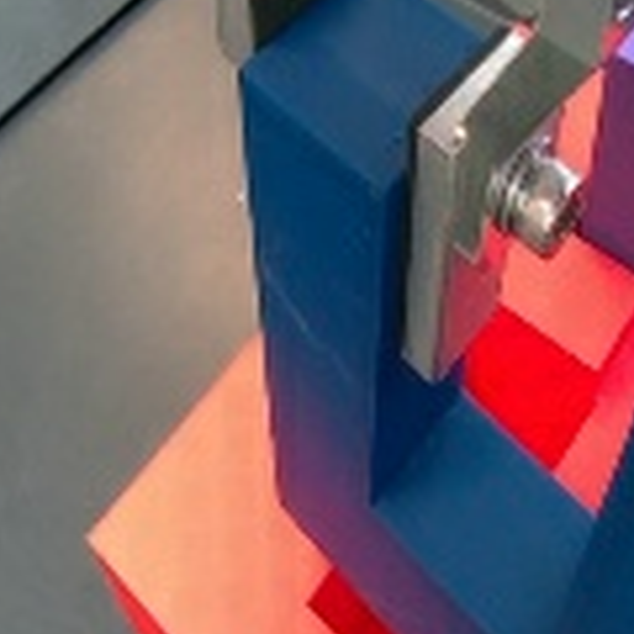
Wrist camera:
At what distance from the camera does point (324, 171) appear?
12.4 cm
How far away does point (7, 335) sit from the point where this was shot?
36.0 cm
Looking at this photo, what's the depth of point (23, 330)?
36.0 cm
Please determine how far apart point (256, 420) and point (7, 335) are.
15.4 cm
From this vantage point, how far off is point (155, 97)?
43.0 cm
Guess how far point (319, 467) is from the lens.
17.3 cm
